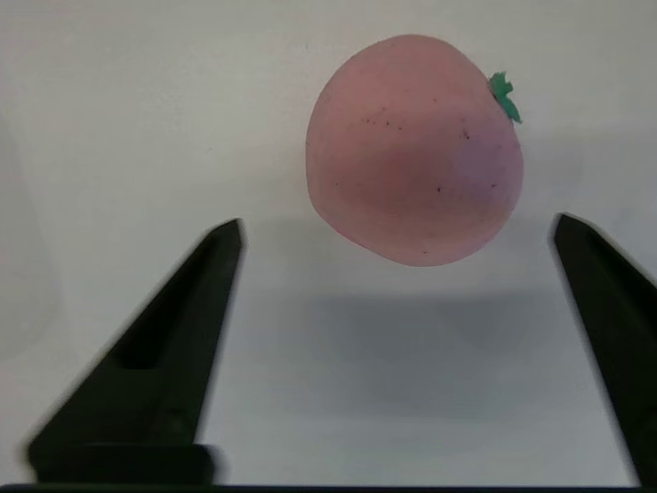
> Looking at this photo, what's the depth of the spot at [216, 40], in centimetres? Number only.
21.2
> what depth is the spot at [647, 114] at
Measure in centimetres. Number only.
19.6
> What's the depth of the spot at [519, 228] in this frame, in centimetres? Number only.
21.4
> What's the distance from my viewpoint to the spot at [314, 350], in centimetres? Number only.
24.0
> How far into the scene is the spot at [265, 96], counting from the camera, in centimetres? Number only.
21.5
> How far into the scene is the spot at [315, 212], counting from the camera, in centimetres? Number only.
22.4
